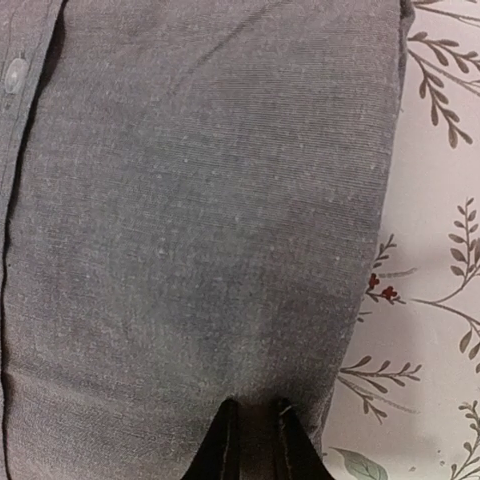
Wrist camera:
Determine the lateral and vertical displacement of the end effector required to align it with the grey cloth @ <154, 219> in the end effector's frame. Left 2.7 centimetres, up 5.4 centimetres.
How far forward must the end effector still travel before its fingertips come level with the grey cloth @ <154, 219>? 1.9 centimetres.
